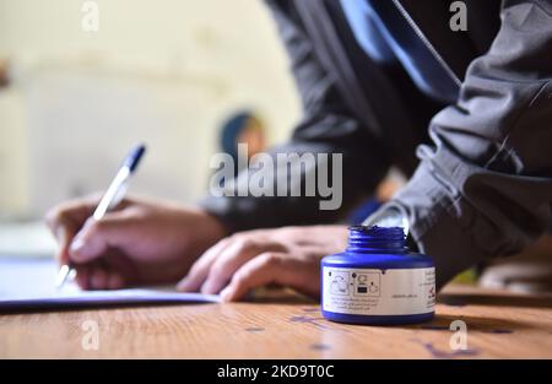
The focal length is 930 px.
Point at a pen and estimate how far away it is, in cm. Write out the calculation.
Position in the image: (109, 199)
Edges: (57, 287), (142, 145)
Apparent span = √((142 − 57)² + (287 − 145)²) = 165 px
True span ≈ 12.1 cm
Depth = focal length × true span / apparent span = 930 × 12.1 / 165 = 68.2 cm
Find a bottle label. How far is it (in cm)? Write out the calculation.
Position in the image: (379, 291)
Edges: (323, 288), (434, 291)
Apparent span = √((434 − 323)² + (291 − 288)²) = 111 px
True span ≈ 5.8 cm
Depth = focal length × true span / apparent span = 930 × 5.8 / 111 = 48.6 cm
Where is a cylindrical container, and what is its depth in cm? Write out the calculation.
Position in the image: (378, 280)
Edges: (322, 276), (434, 285)
Apparent span = √((434 − 322)² + (285 − 276)²) = 112 px
True span ≈ 5.9 cm
Depth = focal length × true span / apparent span = 930 × 5.9 / 112 = 49.0 cm
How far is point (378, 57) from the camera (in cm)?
72.9
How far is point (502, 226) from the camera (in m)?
0.55
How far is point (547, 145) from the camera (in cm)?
52.8
